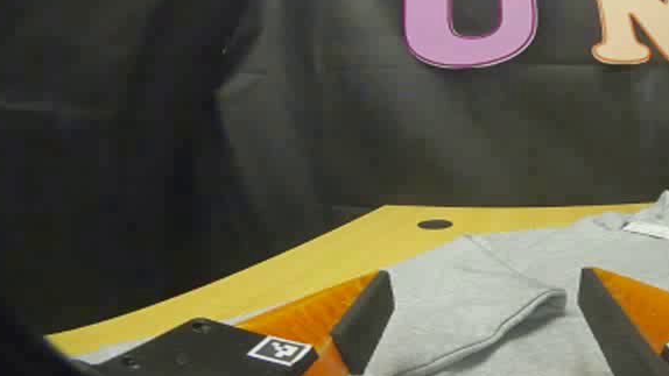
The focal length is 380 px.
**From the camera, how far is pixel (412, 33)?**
That's 64 cm.

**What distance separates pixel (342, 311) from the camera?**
It's roughly 12 cm from the lens.

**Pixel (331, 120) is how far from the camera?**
It's roughly 75 cm from the lens.

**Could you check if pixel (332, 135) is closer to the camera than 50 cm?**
Nope.

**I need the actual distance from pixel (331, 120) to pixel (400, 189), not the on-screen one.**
approx 21 cm

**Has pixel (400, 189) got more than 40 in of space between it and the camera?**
Nope.

